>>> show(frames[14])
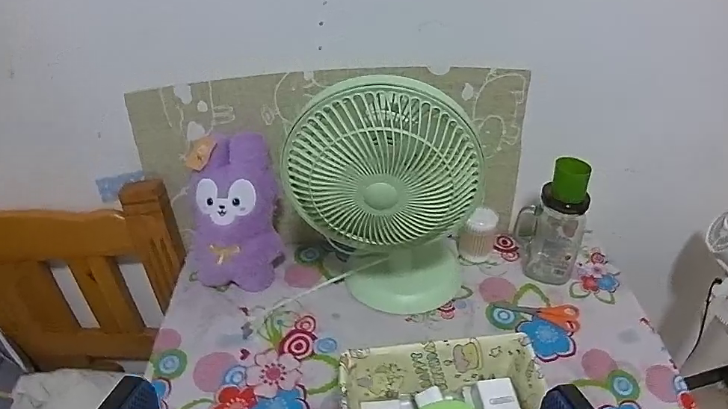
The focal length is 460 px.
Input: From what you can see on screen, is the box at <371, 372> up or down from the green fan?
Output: down
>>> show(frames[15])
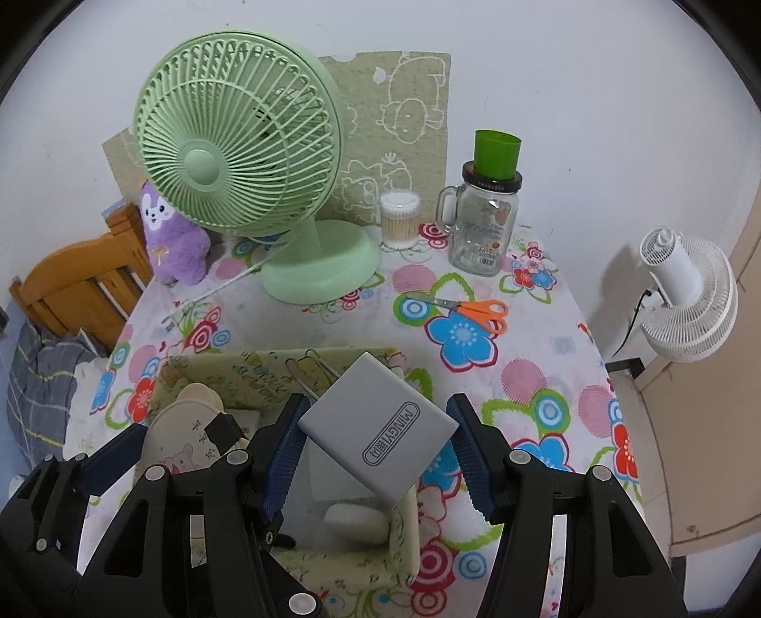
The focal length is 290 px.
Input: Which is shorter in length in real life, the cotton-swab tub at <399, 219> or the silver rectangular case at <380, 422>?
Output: the silver rectangular case
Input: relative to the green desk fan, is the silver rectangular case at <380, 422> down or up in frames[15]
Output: down
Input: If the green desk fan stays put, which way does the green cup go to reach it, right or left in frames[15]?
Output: left
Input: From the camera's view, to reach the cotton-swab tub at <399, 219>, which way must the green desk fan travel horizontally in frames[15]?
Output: right
